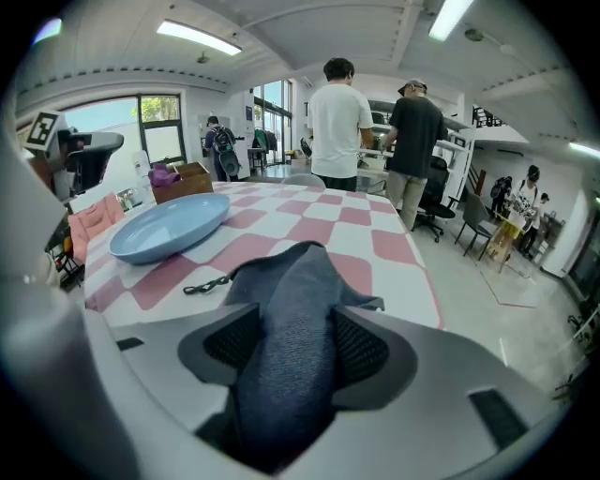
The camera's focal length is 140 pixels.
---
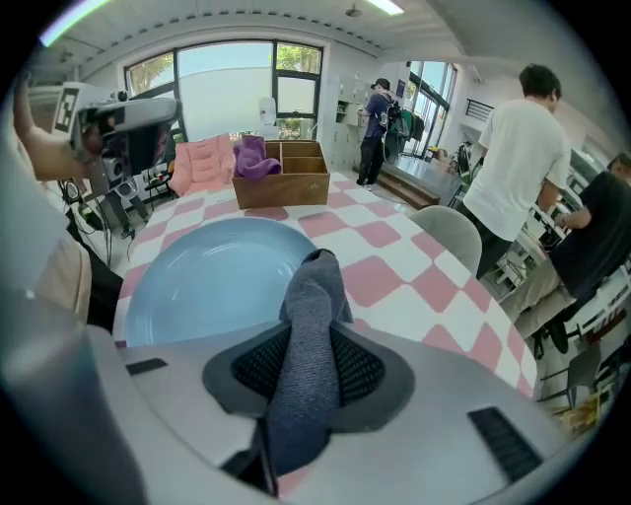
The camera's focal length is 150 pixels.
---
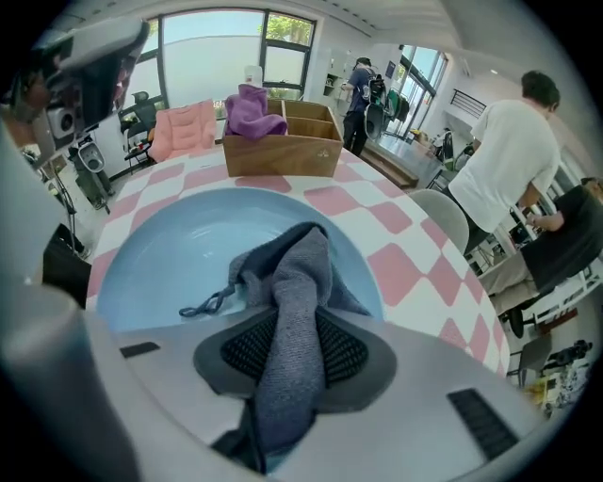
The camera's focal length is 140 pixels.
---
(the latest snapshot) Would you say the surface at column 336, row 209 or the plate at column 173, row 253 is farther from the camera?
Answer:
the surface at column 336, row 209
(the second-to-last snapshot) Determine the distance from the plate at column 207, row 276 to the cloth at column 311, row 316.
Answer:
164 mm
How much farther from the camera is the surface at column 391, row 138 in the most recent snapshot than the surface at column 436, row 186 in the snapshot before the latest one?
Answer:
1242 mm
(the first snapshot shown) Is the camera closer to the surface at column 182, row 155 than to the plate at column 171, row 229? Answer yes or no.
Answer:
no
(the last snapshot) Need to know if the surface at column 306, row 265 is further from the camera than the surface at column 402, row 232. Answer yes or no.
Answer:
no
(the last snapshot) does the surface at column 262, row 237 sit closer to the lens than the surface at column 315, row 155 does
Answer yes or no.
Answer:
yes
